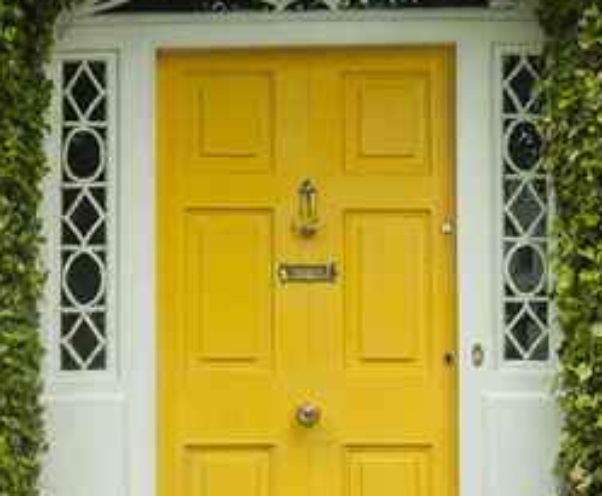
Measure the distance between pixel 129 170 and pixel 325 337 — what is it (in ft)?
2.96

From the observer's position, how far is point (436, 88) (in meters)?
7.41

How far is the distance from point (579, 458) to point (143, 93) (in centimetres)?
198

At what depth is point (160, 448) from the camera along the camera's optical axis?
734 cm

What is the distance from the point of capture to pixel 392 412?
24.0ft

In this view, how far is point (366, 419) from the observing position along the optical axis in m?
7.31

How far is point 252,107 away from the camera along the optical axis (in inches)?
292

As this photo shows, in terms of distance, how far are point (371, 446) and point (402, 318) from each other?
46 cm

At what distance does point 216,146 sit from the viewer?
7409 mm

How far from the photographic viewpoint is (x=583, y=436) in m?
6.99

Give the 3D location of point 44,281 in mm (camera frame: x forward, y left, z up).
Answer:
(7294, 888, -118)

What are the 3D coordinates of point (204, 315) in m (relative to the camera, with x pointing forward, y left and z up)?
(7.38, 0.34, -0.24)

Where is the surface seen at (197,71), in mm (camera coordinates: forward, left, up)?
(7447, 368, 625)

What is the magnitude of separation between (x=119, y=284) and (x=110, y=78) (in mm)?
730

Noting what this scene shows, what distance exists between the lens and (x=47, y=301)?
7363 mm

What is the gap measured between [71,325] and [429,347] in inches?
49.6

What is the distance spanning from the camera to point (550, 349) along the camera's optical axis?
730cm

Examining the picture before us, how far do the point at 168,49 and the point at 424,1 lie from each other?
0.92 m
